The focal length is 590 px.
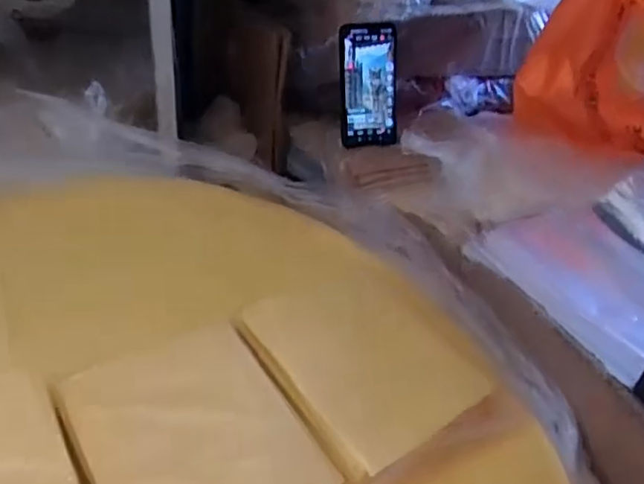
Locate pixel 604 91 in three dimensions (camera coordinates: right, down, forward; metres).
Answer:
(0.381, -0.203, 0.799)

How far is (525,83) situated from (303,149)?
0.347 metres

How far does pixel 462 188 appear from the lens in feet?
2.343

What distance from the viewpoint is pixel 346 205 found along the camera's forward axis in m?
0.744

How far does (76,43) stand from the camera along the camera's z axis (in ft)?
3.298

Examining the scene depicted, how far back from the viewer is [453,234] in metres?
0.681

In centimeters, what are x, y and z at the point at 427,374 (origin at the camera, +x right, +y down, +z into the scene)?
(9.8, 12.3, 55.0)

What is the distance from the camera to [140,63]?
822 mm

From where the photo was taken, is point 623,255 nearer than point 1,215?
Yes

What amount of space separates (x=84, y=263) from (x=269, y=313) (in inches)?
8.65

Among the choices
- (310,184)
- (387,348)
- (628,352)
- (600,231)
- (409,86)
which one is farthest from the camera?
(409,86)

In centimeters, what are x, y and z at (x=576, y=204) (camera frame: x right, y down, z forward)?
(29.1, -4.3, 67.6)

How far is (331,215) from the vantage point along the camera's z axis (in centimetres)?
73.7

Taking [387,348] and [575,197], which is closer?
[387,348]

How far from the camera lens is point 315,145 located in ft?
2.700

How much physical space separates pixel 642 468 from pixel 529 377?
12.3 centimetres

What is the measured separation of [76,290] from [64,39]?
0.573 m

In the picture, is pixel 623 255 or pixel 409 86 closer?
pixel 623 255

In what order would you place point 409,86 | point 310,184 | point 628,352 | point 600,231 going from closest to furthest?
1. point 628,352
2. point 600,231
3. point 310,184
4. point 409,86

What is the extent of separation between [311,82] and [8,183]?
427mm

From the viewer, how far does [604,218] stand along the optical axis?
668mm

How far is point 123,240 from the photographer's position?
693mm

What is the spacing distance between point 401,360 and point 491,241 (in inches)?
6.46
